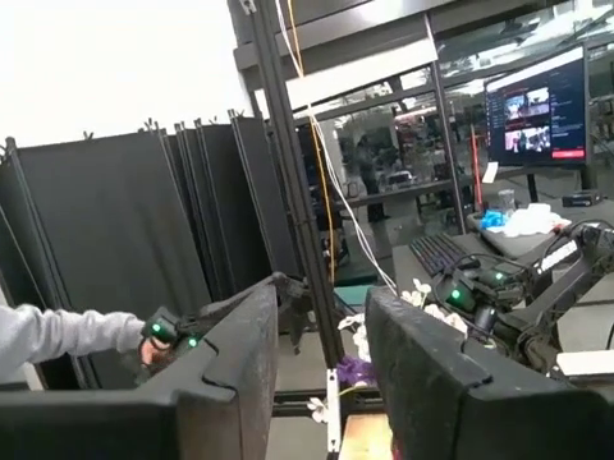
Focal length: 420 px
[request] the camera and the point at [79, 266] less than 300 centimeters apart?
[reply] yes
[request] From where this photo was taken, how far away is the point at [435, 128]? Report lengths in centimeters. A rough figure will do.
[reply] 340 centimeters
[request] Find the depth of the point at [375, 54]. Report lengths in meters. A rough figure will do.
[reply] 3.32 meters
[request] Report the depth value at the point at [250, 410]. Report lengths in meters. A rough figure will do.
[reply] 0.07 meters
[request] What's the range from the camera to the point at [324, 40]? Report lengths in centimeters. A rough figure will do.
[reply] 332 centimeters
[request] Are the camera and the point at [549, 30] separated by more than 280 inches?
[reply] no
